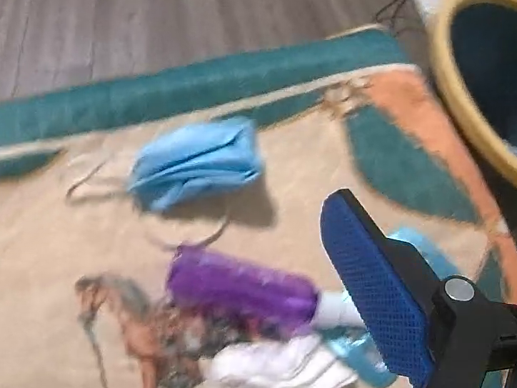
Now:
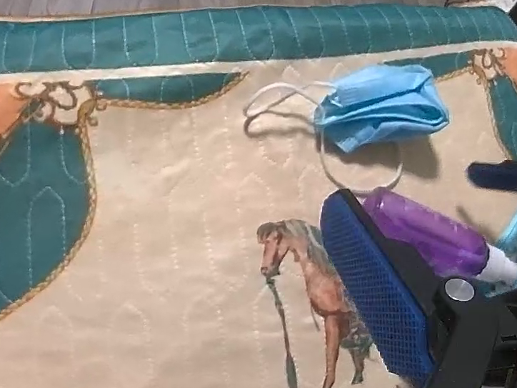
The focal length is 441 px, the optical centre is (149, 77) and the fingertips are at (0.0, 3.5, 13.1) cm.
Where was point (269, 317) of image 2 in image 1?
[87, 358]
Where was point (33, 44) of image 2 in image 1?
out of view
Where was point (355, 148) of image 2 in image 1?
[168, 206]
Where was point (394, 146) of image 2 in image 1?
[217, 199]
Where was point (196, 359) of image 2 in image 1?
out of view
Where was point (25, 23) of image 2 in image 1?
out of view
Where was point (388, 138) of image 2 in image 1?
[201, 194]
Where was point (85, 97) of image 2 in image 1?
out of view
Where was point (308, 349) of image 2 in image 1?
out of view
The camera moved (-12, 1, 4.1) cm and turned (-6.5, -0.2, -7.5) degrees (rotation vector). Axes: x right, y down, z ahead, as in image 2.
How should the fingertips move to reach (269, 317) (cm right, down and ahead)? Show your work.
In image 1: (87, 358)
Lens distortion: too large to triangulate
Depth: about 20.0 cm
Right of the camera: about 6.3 cm
Down from the camera: about 12.6 cm
Offset = (right, down, depth) - fingertips = (6.3, 12.6, 20.0) - (0.0, 3.5, 13.1) = (6.3, 9.1, 6.9) cm
Would the fingertips close on that exact spot? no
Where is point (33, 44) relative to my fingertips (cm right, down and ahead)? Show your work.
In image 1: out of view, so can't triangulate
Depth: about 26.8 cm
Right of the camera: about -7.2 cm
Down from the camera: about -2.0 cm
Offset = (right, down, depth) - fingertips = (-7.2, -2.0, 26.8) - (0.0, 3.5, 13.1) = (-7.2, -5.5, 13.7) cm
Would the fingertips close on that exact spot? no
